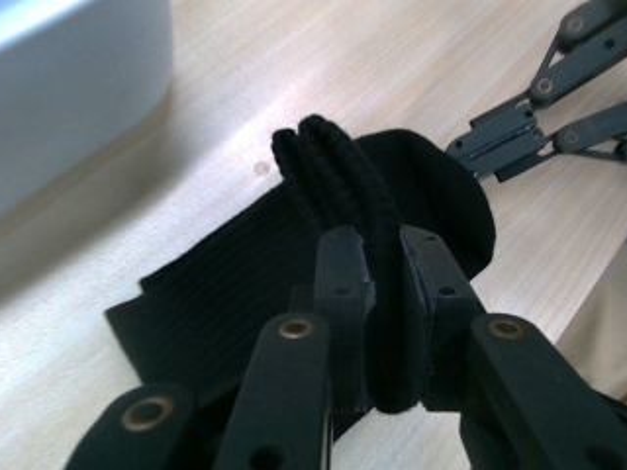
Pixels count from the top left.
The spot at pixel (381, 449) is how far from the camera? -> 0.169 m
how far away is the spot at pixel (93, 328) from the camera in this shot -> 0.152 m
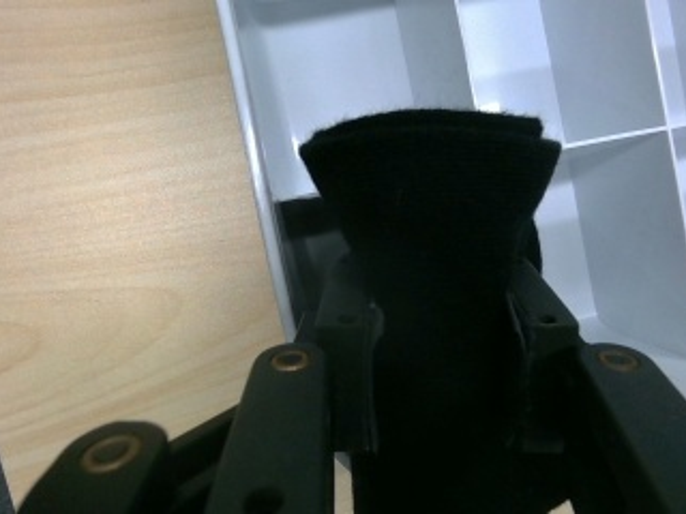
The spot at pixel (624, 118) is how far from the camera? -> 0.148 m
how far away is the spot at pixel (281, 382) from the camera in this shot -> 0.068 m
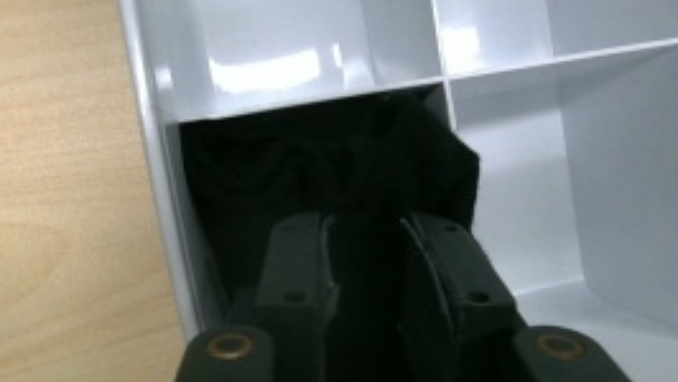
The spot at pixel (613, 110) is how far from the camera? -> 0.162 m
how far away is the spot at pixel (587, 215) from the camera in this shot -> 0.181 m
